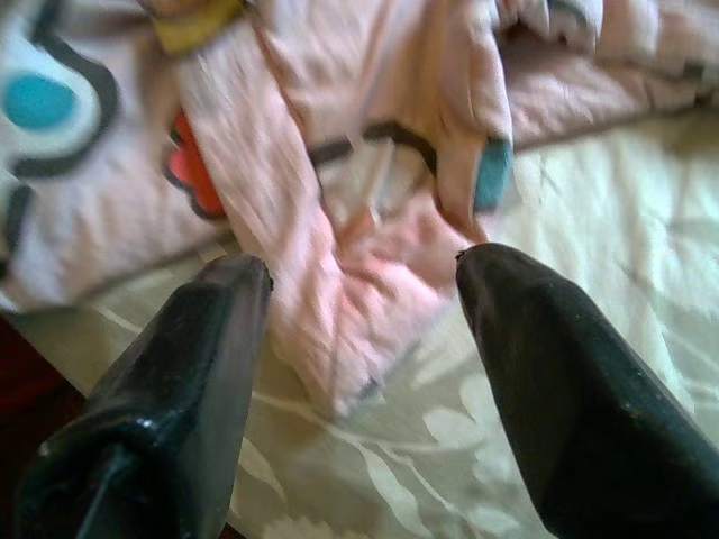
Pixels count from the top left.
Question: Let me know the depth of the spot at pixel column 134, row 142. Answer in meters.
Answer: Roughly 0.212 meters

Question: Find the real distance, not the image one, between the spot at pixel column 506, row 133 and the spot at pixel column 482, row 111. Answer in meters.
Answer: Roughly 0.015 meters

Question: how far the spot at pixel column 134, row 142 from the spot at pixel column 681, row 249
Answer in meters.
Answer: Roughly 0.277 meters

